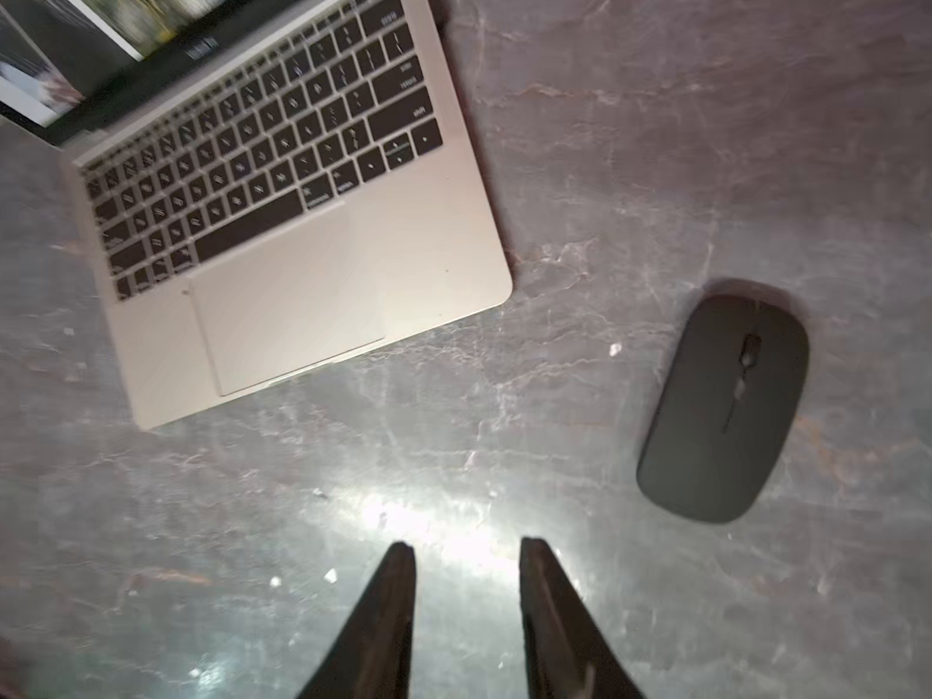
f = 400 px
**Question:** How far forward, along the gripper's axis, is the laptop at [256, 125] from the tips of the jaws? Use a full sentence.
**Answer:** To be level with the laptop at [256, 125], the gripper must still advance 9.4 inches.

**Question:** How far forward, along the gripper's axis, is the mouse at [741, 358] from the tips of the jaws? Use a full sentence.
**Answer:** To be level with the mouse at [741, 358], the gripper must still advance 4.5 inches.

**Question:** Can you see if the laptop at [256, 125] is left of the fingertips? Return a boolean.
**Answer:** True

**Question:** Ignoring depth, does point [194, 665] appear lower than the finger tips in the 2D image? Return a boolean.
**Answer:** True.

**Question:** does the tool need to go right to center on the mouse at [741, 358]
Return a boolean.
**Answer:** True

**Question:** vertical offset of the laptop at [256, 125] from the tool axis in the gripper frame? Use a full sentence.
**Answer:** For the arm to point straight at the laptop at [256, 125], its up/down shift in the gripper frame is 3.5 inches up.

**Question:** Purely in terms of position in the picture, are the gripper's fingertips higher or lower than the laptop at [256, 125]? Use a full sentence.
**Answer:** The gripper's fingertips are lower in the picture.

